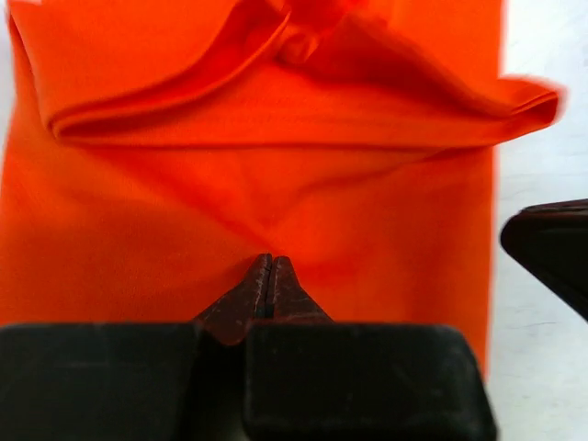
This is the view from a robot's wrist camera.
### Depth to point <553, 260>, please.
10.0 centimeters

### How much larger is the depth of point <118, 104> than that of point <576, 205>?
3.3 centimeters

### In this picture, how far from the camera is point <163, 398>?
3.3 centimeters

